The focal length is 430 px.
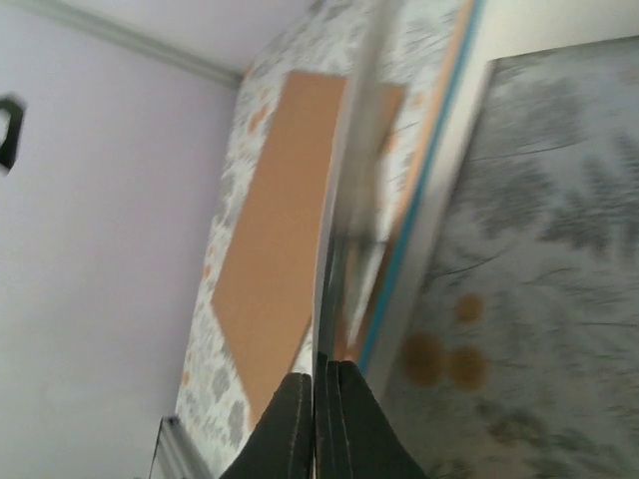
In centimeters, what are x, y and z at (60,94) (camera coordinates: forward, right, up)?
(75.4, -46.9, 26.3)

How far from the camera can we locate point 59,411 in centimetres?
76.4

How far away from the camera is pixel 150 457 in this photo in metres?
0.85

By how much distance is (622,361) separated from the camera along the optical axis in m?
0.21

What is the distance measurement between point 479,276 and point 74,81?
796 mm

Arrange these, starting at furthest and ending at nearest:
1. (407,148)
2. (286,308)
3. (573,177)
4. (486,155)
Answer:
(286,308)
(407,148)
(486,155)
(573,177)

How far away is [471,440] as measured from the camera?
269 millimetres

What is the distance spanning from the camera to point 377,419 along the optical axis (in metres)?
0.07

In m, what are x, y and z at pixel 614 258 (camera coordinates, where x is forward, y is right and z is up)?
(0.223, 0.151, -0.010)

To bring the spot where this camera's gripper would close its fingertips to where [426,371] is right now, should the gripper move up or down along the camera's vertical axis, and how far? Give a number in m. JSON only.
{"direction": "down", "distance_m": 0.060}

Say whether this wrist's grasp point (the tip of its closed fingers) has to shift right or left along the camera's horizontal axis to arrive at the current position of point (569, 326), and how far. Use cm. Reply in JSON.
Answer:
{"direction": "right", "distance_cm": 13.6}

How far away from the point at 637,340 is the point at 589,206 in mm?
74

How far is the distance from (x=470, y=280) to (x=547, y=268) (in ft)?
0.18

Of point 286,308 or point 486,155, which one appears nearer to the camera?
point 486,155

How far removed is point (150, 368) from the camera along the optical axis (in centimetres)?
84.5

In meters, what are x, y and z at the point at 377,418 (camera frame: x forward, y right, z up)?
(0.066, 0.009, -0.027)

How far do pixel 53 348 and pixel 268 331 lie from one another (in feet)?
1.58

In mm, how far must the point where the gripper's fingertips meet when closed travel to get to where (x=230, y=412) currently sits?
548

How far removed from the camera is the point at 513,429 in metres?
0.25

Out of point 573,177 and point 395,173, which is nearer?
point 573,177

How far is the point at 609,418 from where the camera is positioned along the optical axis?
0.688ft

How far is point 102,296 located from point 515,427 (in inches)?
29.90

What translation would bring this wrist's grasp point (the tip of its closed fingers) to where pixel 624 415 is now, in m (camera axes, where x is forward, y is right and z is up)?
(0.110, 0.145, -0.048)

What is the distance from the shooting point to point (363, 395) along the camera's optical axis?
0.07 meters

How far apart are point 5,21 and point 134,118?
24.9cm

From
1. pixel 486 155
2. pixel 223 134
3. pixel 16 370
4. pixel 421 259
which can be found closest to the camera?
pixel 486 155

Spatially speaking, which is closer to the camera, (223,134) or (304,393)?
(304,393)
